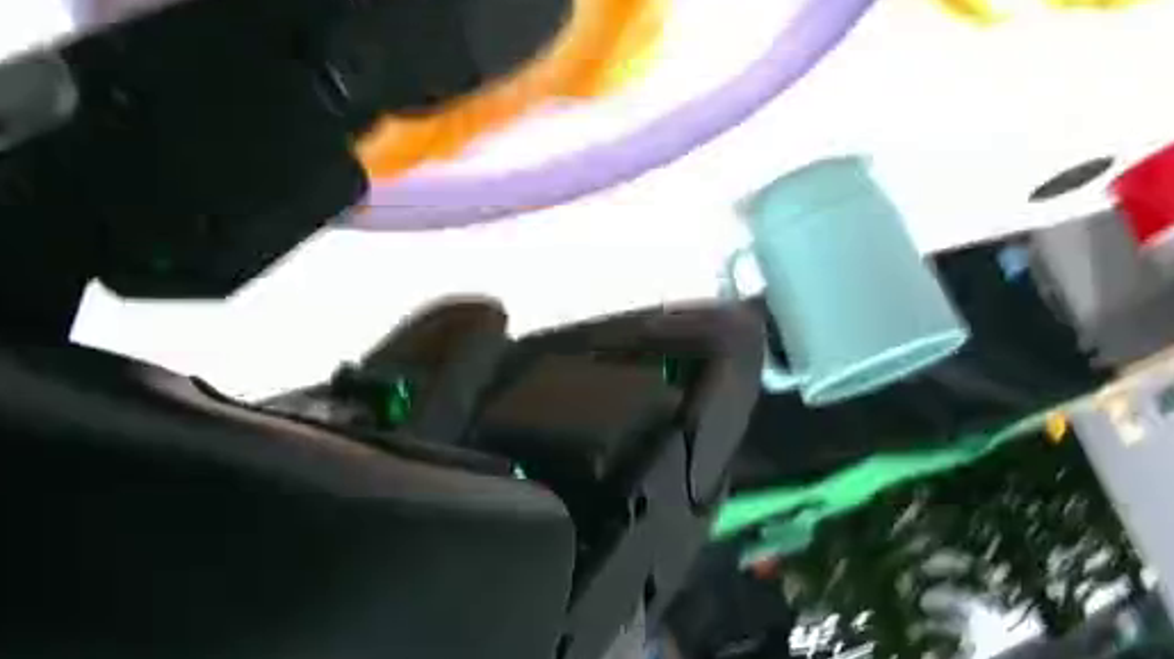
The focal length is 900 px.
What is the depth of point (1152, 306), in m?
1.812
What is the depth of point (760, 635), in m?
3.669
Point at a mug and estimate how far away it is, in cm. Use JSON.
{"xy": [867, 318], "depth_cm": 39.6}
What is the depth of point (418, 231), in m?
0.267
